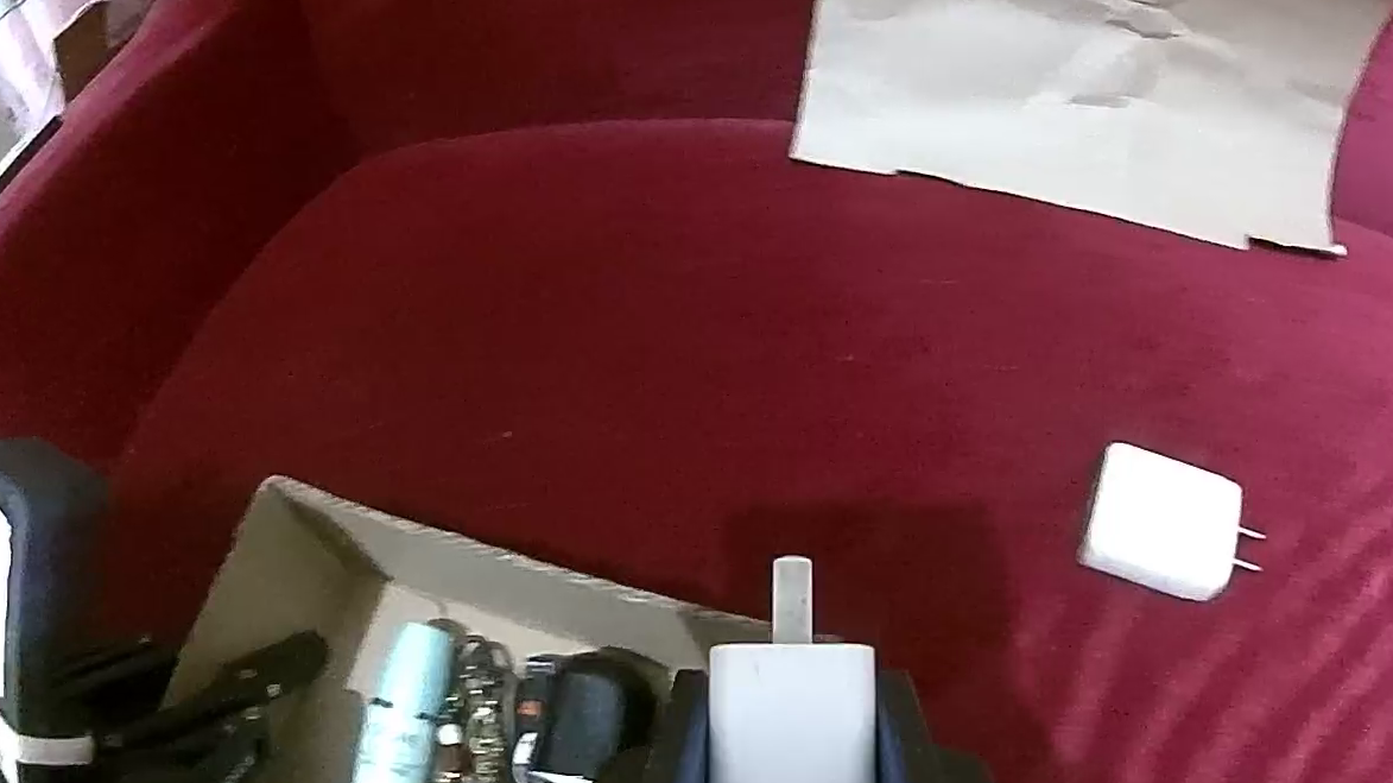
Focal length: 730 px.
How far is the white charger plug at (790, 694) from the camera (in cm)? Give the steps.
Physical size: about 2.6 cm
Endpoints: (708, 694), (875, 694)
Apparent size = 875 - 708 = 167 px
Depth = focal length * physical size / apparent size = 730 * 2.6 / 167 = 11.4 cm
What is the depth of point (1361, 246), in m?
0.31
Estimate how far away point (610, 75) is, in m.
0.40
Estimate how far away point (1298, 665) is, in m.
0.22
